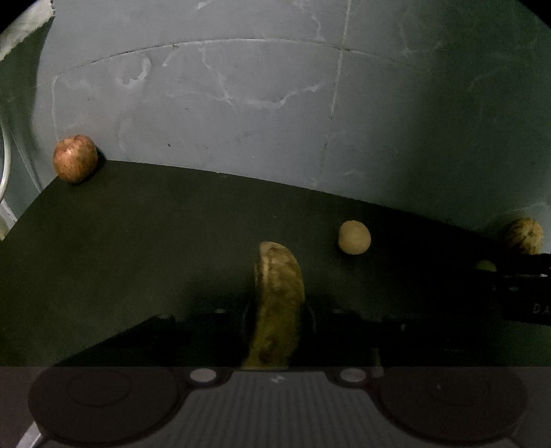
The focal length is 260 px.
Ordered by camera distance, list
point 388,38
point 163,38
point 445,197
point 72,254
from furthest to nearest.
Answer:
1. point 445,197
2. point 72,254
3. point 163,38
4. point 388,38

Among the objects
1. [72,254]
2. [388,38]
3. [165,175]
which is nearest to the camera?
[388,38]

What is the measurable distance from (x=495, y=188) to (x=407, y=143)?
0.122 meters

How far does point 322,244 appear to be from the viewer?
0.697 feet

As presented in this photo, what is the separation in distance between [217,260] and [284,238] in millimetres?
59

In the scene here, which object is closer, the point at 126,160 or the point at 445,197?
the point at 445,197

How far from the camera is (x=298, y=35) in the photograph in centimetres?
15.2

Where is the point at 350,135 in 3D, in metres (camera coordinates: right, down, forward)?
(0.063, -0.092, 0.210)

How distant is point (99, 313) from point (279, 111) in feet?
0.740

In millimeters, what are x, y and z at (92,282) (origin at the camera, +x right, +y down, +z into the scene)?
(-157, 37, 170)

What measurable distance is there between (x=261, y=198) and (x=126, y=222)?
0.444ft

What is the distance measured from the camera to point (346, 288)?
0.186 metres

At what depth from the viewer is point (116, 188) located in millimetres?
245

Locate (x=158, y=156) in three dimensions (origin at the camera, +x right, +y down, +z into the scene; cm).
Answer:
(-14.4, -9.7, 27.0)

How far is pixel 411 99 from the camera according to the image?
0.554ft

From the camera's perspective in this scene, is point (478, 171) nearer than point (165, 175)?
Yes

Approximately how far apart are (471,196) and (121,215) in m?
0.367

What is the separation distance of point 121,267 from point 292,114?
0.648ft

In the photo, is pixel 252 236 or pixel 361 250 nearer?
pixel 361 250

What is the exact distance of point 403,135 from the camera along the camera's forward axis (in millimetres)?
195

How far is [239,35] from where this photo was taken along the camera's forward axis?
0.517 ft

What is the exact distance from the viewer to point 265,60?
0.173m

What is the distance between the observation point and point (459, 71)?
0.134 meters
